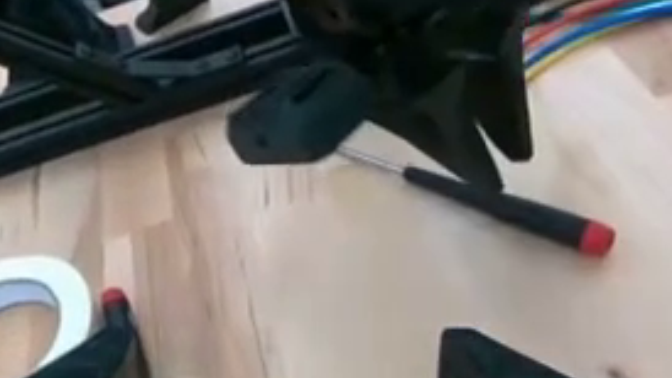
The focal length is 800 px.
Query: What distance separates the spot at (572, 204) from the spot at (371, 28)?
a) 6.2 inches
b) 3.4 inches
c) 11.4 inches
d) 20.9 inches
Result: a)
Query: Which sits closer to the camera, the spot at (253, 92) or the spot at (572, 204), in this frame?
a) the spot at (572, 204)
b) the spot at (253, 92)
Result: a)
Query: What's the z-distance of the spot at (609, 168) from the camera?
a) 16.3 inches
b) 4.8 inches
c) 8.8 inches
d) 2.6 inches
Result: a)
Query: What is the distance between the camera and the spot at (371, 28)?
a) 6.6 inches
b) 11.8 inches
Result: b)
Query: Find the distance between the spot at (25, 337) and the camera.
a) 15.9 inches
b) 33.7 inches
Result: a)
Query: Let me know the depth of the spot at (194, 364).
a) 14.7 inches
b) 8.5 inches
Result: a)
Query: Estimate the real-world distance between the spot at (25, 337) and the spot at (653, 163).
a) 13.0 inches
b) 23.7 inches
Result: a)
